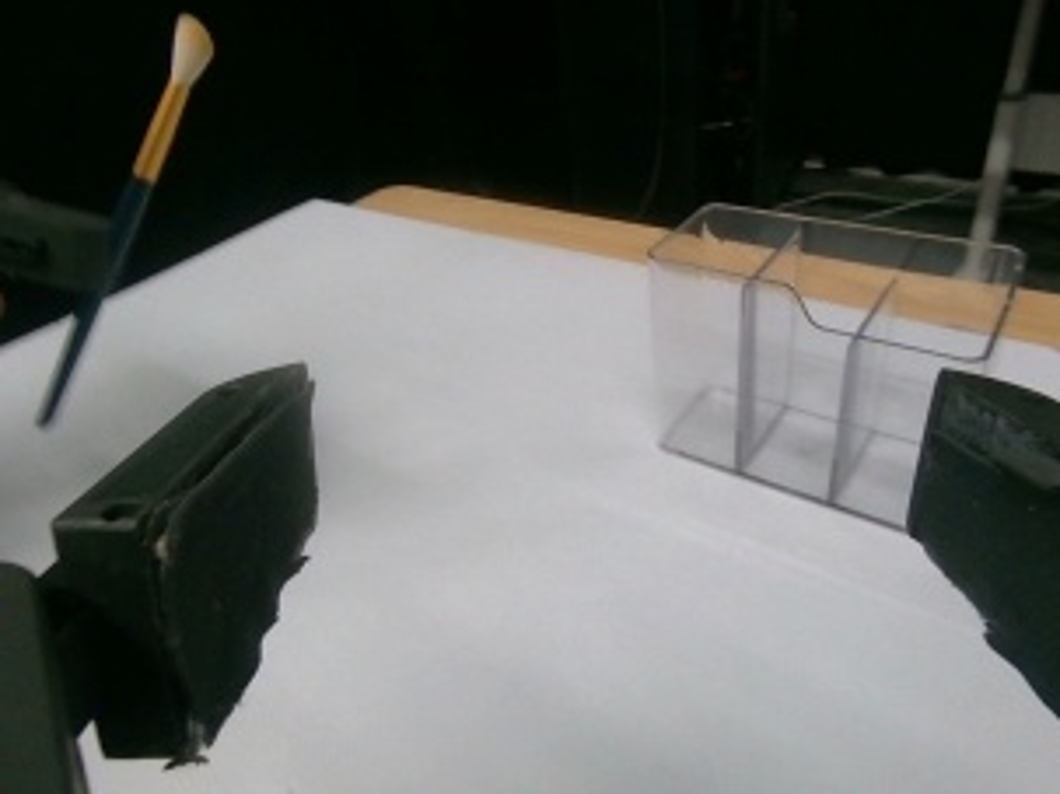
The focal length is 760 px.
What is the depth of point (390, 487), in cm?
36.4
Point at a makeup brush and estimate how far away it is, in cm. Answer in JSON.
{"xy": [190, 36], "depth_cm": 24.9}
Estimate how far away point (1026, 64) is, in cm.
135.6
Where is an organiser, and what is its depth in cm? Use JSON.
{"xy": [813, 327], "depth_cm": 27.9}
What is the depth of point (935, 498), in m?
0.09
